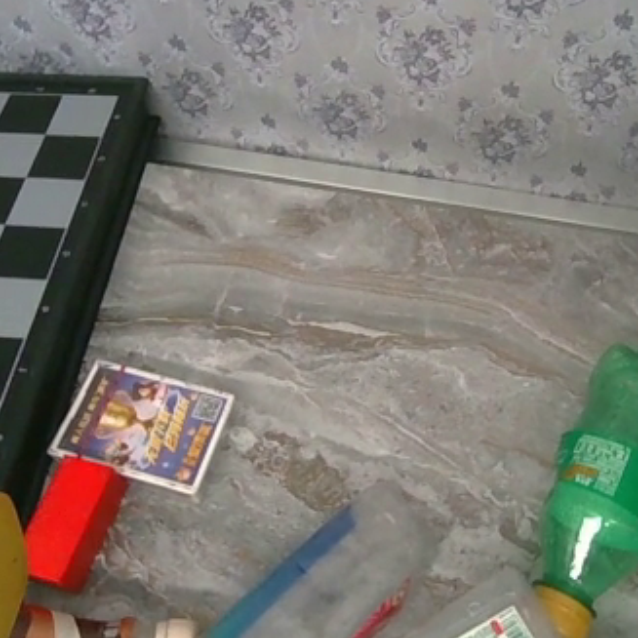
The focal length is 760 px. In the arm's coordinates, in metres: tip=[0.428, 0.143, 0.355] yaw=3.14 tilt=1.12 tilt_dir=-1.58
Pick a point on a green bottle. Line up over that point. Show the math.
Green bottle: at (617, 461)
Where the gripper would land: below the picture
Gap right in the picture ≈ 0.112 m
Gap up in the picture ≈ 0.117 m
Picture right, in the arm's axes = (cos(yaw), sin(yaw)) = (cos(3.14), sin(3.14)) = (-1.000, 0.002)
Picture up, in the arm's axes = (-sin(yaw), cos(yaw)) = (-0.002, -1.000)
Move = gap right · picture right + gap up · picture up = 0.112 · (-1.000, 0.002) + 0.117 · (-0.002, -1.000) = (-0.112, -0.117) m
New position = tip + move = (0.428, 0.143) + (-0.112, -0.117) = (0.316, 0.026) m
Distance to move = √((-0.112)² + (-0.117)²) = 0.162 m
Lined up already (within 0.02 m)? 0.162 ≥ 0.02, so no
